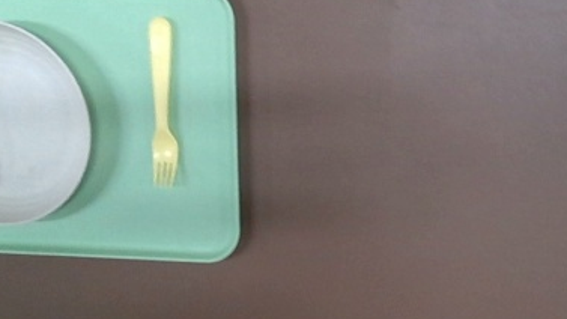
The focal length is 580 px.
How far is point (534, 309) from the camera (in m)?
0.567
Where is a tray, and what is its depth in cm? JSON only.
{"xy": [116, 215], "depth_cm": 58.1}
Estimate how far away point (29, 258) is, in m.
0.605
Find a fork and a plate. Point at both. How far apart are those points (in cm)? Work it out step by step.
Fork: at (160, 29), depth ≈ 53.3 cm
Plate: at (30, 130), depth ≈ 56.7 cm
Gap in the image plane ≈ 16.5 cm
Depth gap = 56.7 - 53.3 = 3.4 cm
Straight-line distance = √(gap in the image plane² + depth gap²) = √(16.5² + 3.4²) = 16.8 cm
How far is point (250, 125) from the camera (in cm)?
55.3
